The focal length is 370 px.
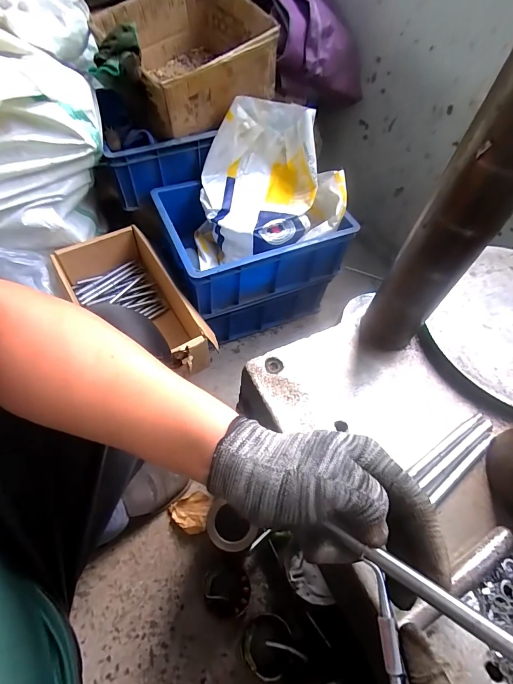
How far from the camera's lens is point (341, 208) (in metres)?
0.792

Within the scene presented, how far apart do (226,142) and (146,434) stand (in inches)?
28.43

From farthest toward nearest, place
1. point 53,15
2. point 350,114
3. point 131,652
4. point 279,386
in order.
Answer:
point 350,114 → point 53,15 → point 131,652 → point 279,386

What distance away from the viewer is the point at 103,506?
40.7cm

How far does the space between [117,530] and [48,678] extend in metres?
0.369

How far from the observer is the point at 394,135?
1020 mm

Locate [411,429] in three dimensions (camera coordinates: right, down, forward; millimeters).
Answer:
(168, 95, 409)

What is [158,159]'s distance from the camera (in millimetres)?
790

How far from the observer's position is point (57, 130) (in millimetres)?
670

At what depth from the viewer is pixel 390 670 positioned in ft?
0.680

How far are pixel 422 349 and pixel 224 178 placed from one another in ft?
2.033

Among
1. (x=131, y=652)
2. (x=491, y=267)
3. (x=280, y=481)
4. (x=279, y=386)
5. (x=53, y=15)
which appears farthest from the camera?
(x=53, y=15)

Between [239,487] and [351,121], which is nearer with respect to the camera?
[239,487]

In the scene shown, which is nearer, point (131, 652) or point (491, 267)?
point (491, 267)

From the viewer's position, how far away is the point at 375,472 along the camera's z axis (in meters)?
0.243

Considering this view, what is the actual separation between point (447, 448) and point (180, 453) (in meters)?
0.288

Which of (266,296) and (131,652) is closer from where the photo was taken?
(131,652)

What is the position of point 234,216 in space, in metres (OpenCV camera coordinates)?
(-0.051, -0.280, 0.827)

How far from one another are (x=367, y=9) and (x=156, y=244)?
795 millimetres

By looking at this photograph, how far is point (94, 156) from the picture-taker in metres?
0.732

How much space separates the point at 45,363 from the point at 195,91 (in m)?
0.667

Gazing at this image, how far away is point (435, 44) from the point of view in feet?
2.767

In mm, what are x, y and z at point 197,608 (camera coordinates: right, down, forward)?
(-107, 477, 660)
